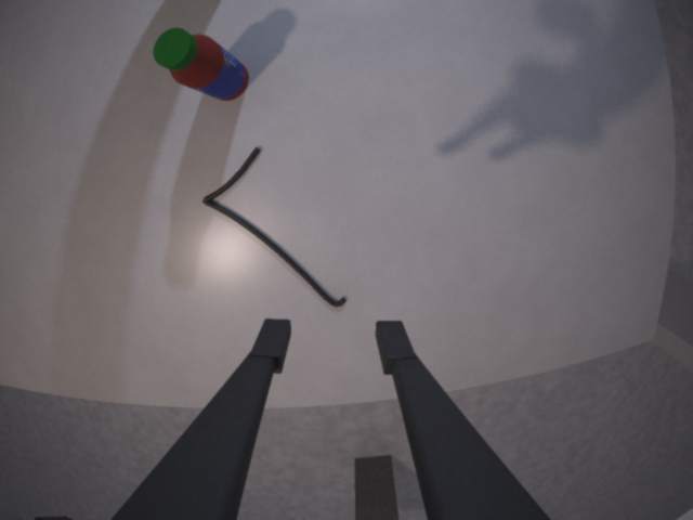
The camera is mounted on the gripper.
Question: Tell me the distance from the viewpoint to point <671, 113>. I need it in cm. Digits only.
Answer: 30.1

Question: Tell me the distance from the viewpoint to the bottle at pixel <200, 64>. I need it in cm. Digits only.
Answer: 21.4

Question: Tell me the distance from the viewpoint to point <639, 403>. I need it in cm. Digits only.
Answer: 141.6

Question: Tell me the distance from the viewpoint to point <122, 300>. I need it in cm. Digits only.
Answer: 38.0

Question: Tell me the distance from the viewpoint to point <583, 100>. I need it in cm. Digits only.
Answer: 30.7

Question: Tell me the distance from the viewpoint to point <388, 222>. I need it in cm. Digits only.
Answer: 35.1

